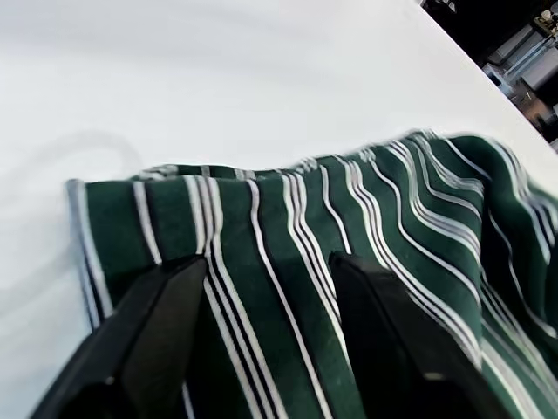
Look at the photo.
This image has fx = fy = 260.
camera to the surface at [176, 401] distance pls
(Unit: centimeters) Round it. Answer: 8 cm from the camera.
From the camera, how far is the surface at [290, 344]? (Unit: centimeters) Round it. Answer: That's 10 cm.
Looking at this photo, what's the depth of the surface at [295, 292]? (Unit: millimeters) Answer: Maybe 109 mm.
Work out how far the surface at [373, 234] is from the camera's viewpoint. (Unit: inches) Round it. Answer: Estimated at 6 in.
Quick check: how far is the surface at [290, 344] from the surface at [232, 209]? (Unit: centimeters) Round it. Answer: Looks like 6 cm.
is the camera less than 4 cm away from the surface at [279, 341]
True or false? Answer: False.
